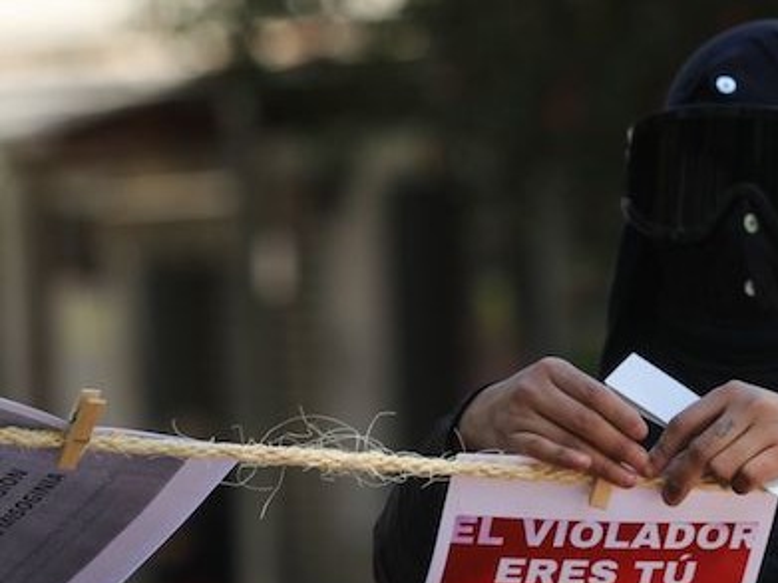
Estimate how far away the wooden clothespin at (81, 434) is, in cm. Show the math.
Endpoints: (97, 389), (64, 469)
Physical span: about 5.4 cm
Apparent span = sqrt((97 - 64)^2 + (469 - 389)^2) = 87 px
Focal length: about 6070 px
Distance from the camera = focal length * physical span / apparent span = 6070 * 5.4 / 87 = 376.8 cm
